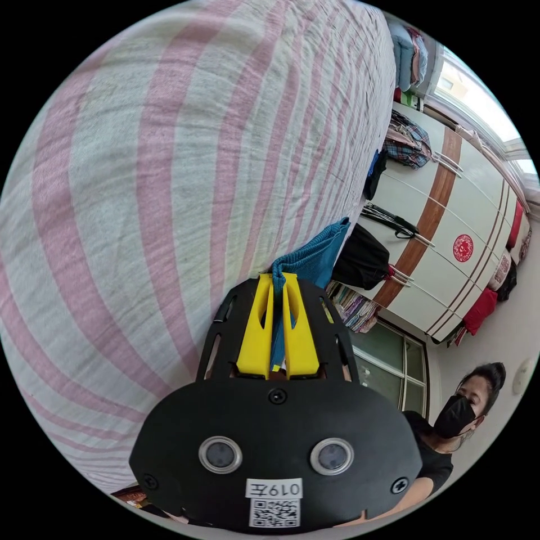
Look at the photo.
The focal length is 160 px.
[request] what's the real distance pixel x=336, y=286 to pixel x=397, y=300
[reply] Approximately 976 mm
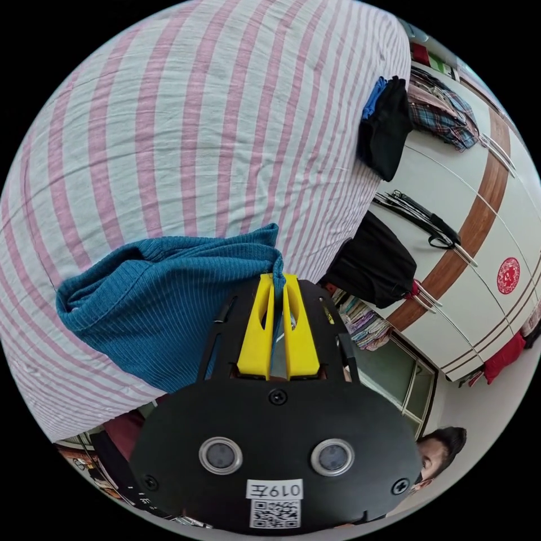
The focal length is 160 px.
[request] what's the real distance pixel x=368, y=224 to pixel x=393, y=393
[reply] Approximately 2342 mm
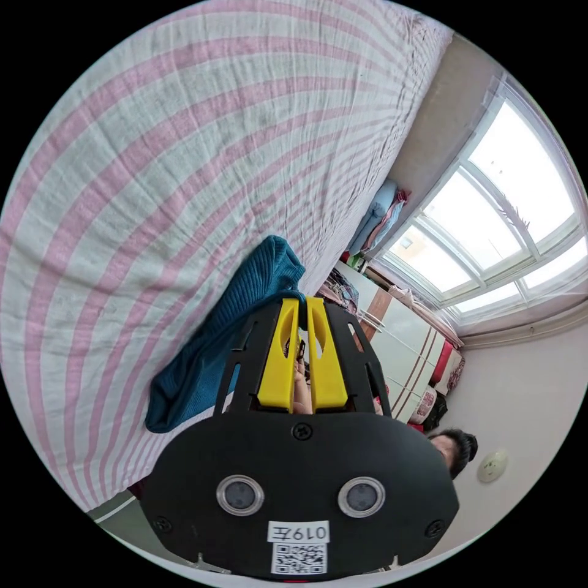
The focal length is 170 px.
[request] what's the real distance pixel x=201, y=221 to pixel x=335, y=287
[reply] Approximately 2013 mm
